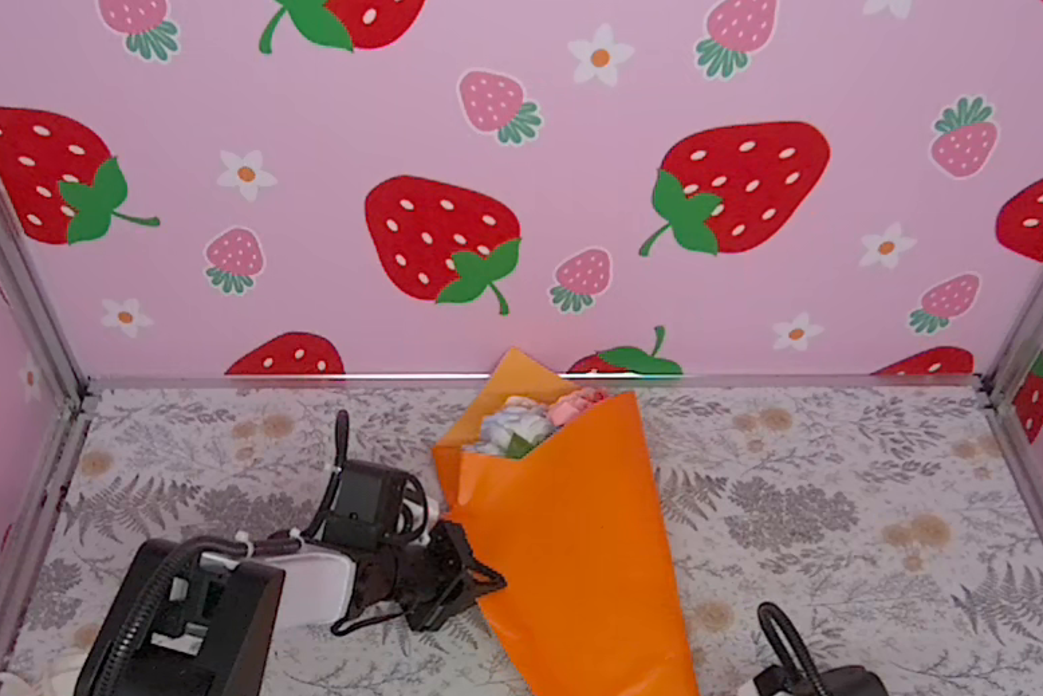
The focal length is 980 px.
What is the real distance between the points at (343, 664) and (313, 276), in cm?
46.8
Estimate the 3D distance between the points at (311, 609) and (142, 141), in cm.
58.1
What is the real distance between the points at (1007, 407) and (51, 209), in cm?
119.7
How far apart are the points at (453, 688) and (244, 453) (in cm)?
40.1
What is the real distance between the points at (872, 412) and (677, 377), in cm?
24.5
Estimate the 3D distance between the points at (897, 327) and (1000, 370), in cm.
15.9
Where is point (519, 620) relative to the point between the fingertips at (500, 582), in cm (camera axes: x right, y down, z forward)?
1.8, 3.4, -3.9
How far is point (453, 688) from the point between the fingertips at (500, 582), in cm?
12.2
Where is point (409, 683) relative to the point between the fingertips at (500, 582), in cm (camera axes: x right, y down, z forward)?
-9.2, 9.6, -4.6
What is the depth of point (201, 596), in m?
0.628
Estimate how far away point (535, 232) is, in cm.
112.2
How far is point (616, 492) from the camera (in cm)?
108.4
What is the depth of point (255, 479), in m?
1.145
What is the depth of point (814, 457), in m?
1.169
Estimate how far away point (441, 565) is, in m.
0.943
